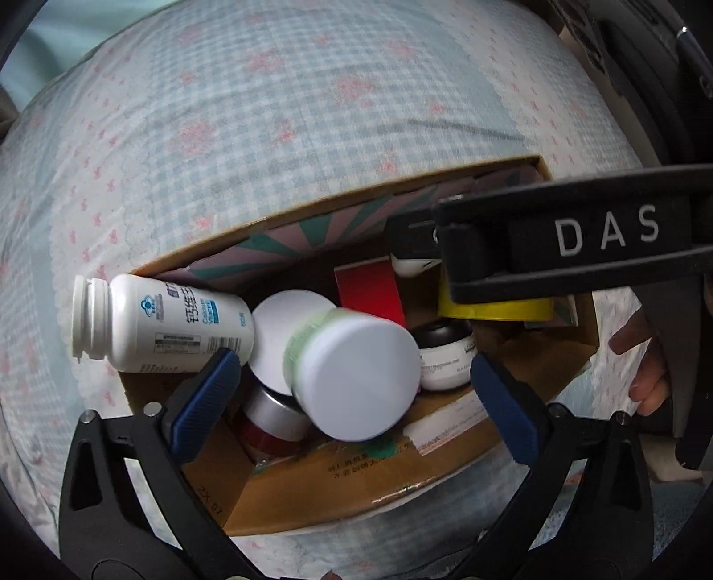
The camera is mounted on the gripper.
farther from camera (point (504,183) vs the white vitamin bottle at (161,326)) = point (504,183)
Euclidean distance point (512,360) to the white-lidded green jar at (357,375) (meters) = 0.152
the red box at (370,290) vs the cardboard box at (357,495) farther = red box
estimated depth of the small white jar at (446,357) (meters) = 0.181
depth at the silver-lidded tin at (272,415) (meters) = 0.155
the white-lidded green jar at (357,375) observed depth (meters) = 0.130
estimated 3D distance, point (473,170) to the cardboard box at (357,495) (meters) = 0.213
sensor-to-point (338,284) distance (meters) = 0.185
